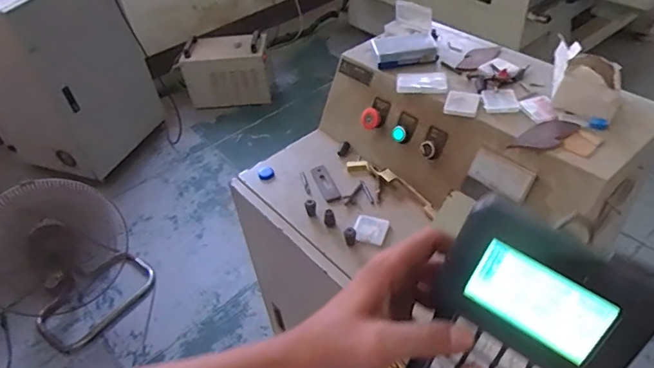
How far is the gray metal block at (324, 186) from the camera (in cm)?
89.8
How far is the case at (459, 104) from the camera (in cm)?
78.8
